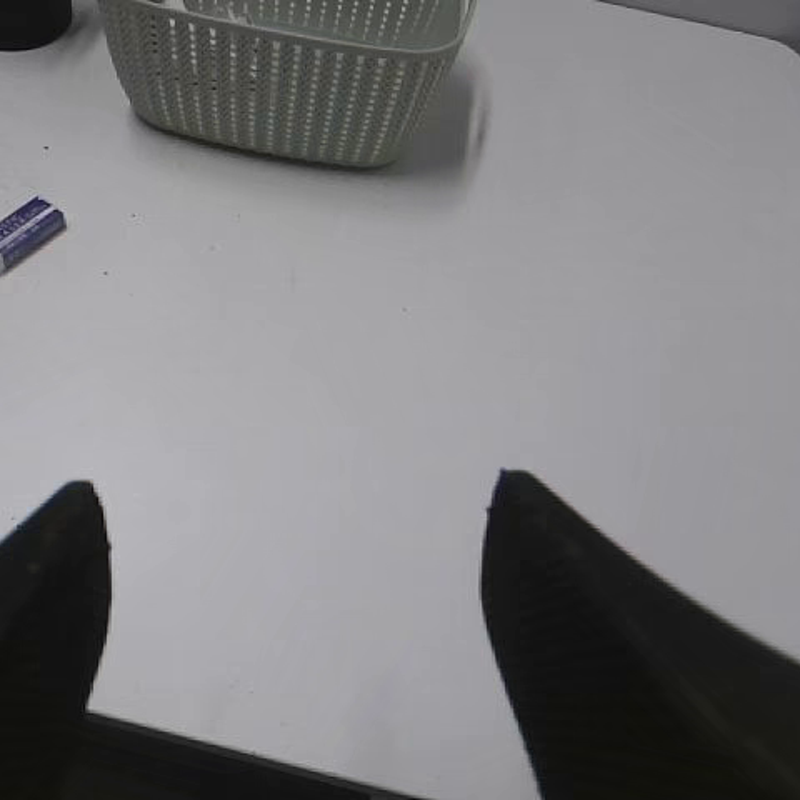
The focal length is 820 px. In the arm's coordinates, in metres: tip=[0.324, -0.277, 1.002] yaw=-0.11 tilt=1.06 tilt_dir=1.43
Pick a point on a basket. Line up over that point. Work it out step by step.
Basket: at (282, 69)
Where the gripper would land: (259, 798)
Offset right in the image ≈ 0.003 m
Offset up in the image ≈ 0.333 m
Image right, in the arm's axes = (cos(yaw), sin(yaw)) = (cos(-0.11), sin(-0.11)) = (0.994, -0.110)
Image up, in the arm's axes = (-sin(yaw), cos(yaw)) = (0.110, 0.994)
Move = offset right · image right + offset up · image up = 0.003 · (0.994, -0.110) + 0.333 · (0.110, 0.994) = (0.040, 0.331) m
Target = tip + move = (0.324, -0.277) + (0.040, 0.331) = (0.364, 0.054) m
Length of the move = √(0.040² + 0.331²) = 0.333 m
Lined up already (within 0.02 m)? 0.333 ≥ 0.02, so no
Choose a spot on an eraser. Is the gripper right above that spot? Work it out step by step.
Eraser: at (17, 234)
Where the gripper would land: (259, 798)
Offset right in the image ≈ -0.131 m
Offset up in the image ≈ 0.260 m
Image right, in the arm's axes = (cos(yaw), sin(yaw)) = (cos(-0.11), sin(-0.11)) = (0.994, -0.110)
Image up, in the arm's axes = (-sin(yaw), cos(yaw)) = (0.110, 0.994)
Move = offset right · image right + offset up · image up = -0.131 · (0.994, -0.110) + 0.260 · (0.110, 0.994) = (-0.102, 0.273) m
Target = tip + move = (0.324, -0.277) + (-0.102, 0.273) = (0.222, -0.004) m
Length of the move = √((-0.102)² + 0.273²) = 0.291 m
Lined up (within 0.02 m)? 0.291 ≥ 0.02, so no
